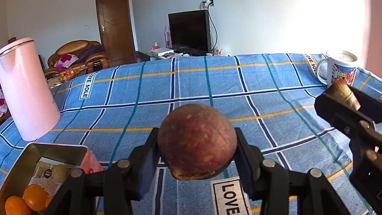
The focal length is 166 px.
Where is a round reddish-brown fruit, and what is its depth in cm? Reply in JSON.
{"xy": [196, 145], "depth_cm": 8.0}
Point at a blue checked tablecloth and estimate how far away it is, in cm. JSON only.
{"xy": [195, 83], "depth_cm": 36.2}
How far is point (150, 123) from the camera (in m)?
0.281
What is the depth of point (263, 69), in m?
0.378
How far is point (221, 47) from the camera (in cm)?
167.4
